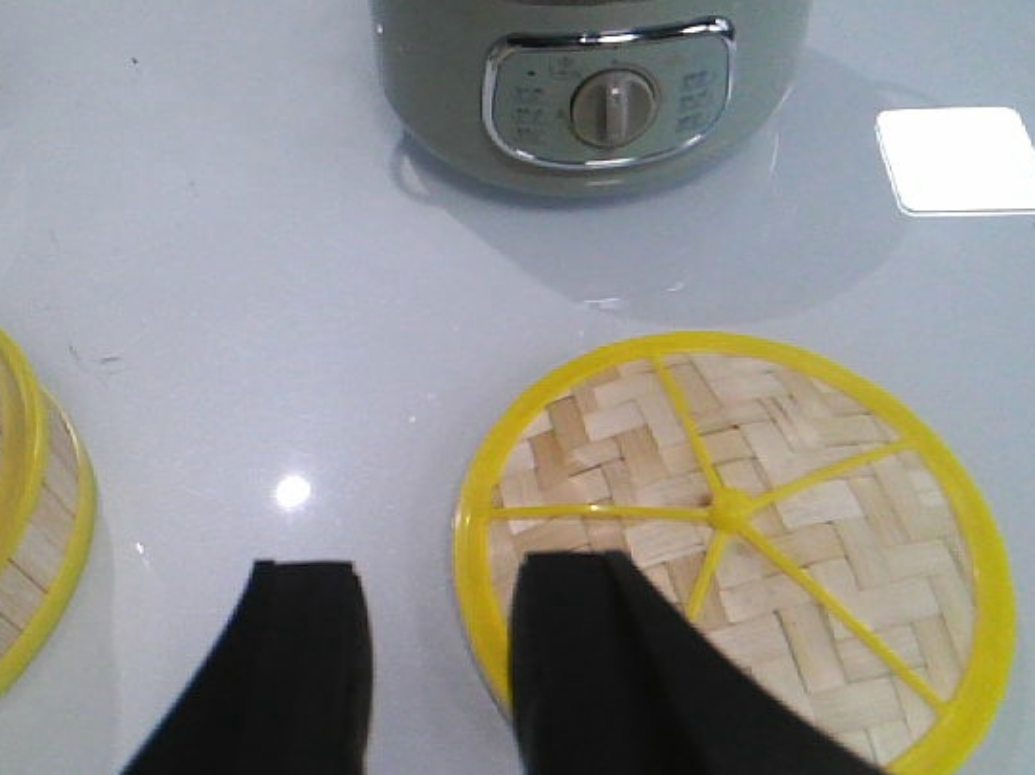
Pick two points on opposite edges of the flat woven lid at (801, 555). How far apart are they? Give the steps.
True size ~ 22.0 cm
Edges: (460, 494), (1013, 594)
Apparent size = sqrt((1013 - 460)**2 + (594 - 494)**2) = 562 px
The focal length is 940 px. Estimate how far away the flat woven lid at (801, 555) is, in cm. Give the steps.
Depth = focal length * true size / apparent size = 940 * 22.0 / 562 = 36.8 cm
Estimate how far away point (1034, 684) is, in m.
0.367
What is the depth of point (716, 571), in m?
0.364
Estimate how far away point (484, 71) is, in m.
0.458
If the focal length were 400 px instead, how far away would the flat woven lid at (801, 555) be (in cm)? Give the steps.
Depth = focal length * true size / apparent size = 400 * 22.0 / 562 = 15.7 cm
